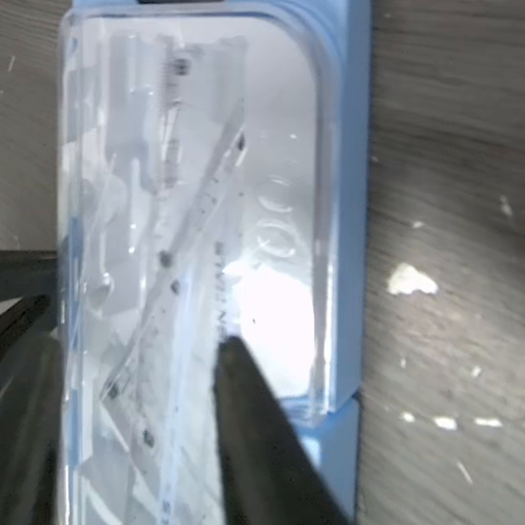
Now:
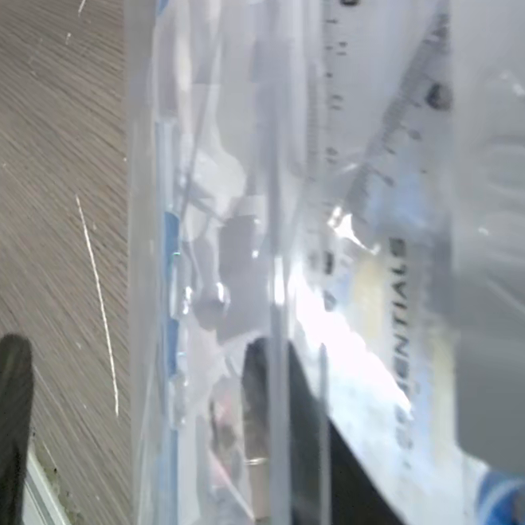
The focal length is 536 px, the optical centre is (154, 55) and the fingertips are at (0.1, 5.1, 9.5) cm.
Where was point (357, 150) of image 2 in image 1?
[196, 178]
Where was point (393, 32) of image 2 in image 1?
[217, 97]
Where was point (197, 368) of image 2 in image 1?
[91, 340]
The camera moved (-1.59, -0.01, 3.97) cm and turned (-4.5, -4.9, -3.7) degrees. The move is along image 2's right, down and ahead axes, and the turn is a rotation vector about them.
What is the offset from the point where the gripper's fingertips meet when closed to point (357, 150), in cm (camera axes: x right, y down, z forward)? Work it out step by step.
In image 1: (196, 178)
Lens distortion: small
Corrected for the turn = (196, 178) rotated by (4.5, 4.9, 3.7) degrees = (235, 139)
Parallax in x = 235 - 357 = -122 px
Pixels from centre = 235 - 154 = 81 px
Depth = (focal length * move right - pixels from centre * move ahead) / parallax = (536 * (-1.59) - 81 * 3.97) / (-122) = (-852.24 - 321.57) / (-122) = -1173.81 / (-122) = 9.6 cm
Right of the camera = (x - centre x) * depth / focal length = (357 - 154) * 9.6 / 536 = 3.6 cm
Down from the camera = (y - centre y) * depth / focal length = (150 - 55) * 9.6 / 536 = 1.7 cm
Offset = (right, down, depth) - fingertips = (3.6, 1.7, 9.6) - (0.1, 5.1, 9.5) = (3.5, -3.4, 0.1) cm
Between the fingers? no
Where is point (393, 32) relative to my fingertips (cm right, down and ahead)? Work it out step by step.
In image 1: (217, 97)
Lens distortion: small
Corrected for the turn = (217, 97) rotated by (4.5, 4.9, 3.7) degrees = (262, 61)
Parallax in x = 262 - 393 = -131 px
Pixels from centre = 262 - 154 = 108 px
Depth = (focal length * move right - pixels from centre * move ahead) / parallax = (536 * (-1.59) - 108 * 3.97) / (-131) = (-852.24 - 428.76) / (-131) = -1281 / (-131) = 9.8 cm
Right of the camera = (x - centre x) * depth / focal length = (393 - 154) * 9.8 / 536 = 4.4 cm
Down from the camera = (y - centre y) * depth / focal length = (32 - 55) * 9.8 / 536 = -0.4 cm
Offset = (right, down, depth) - fingertips = (4.4, -0.4, 9.8) - (0.1, 5.1, 9.5) = (4.3, -5.5, 0.3) cm
Between the fingers? no
